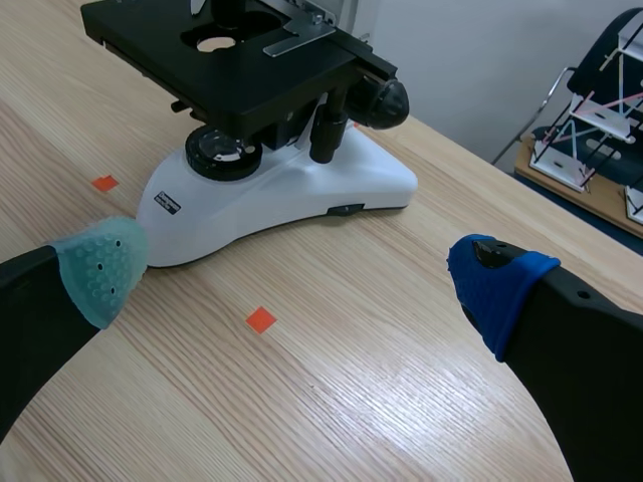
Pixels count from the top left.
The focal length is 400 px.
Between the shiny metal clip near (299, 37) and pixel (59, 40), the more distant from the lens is pixel (59, 40).
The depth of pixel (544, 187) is 1.074m.
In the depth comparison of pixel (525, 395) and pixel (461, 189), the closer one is pixel (525, 395).
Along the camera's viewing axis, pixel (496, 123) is 1.382m out.
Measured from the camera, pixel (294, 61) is 0.253m away.
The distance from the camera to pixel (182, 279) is 0.348m.
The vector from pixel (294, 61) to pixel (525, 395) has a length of 0.340m.
